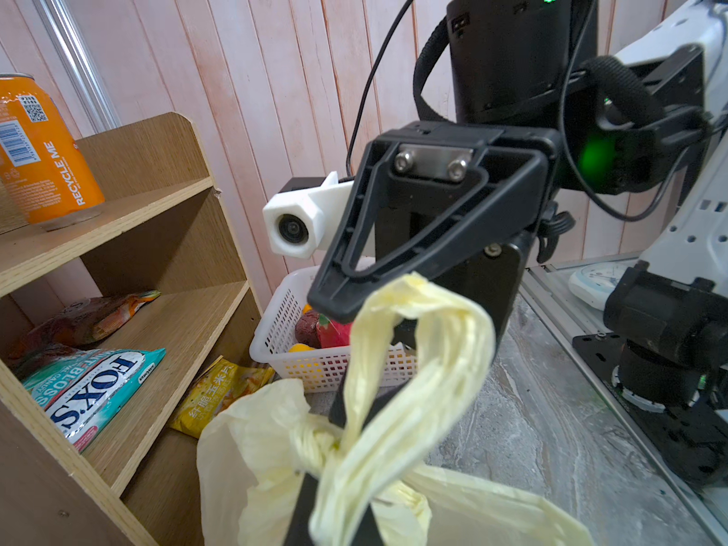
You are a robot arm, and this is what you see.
**Which would the camera see as farther away: the point at column 126, row 270 or the knot at column 324, row 444?**
point at column 126, row 270

**Is the point at column 240, row 280 further away from the camera than the point at column 591, row 67?**
yes

**Determine the distance from the knot at column 324, row 444 to the yellow packet at column 219, row 392. I need it in meters.**
0.440

**Say the depth of the point at column 273, row 95. I need it in meters.**
0.560

